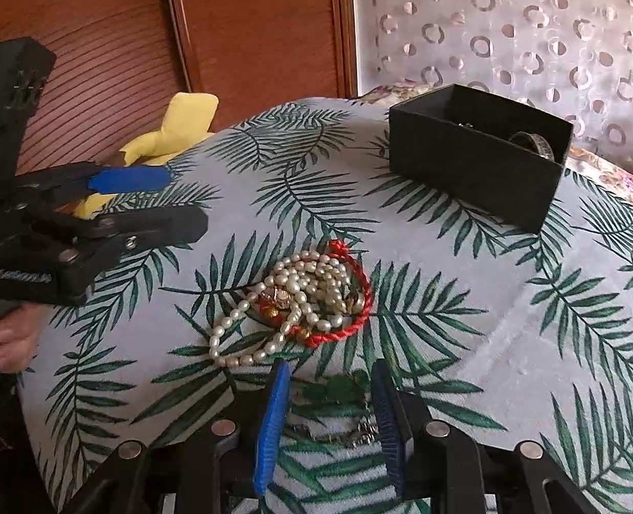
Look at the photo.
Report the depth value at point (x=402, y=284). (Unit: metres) 0.162 metres
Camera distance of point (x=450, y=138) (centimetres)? 18.5 centimetres
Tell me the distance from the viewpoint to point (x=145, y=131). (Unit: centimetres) 74.1 centimetres
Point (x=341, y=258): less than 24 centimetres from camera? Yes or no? yes
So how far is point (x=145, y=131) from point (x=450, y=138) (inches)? 33.2 inches
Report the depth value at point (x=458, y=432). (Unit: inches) 2.7 inches
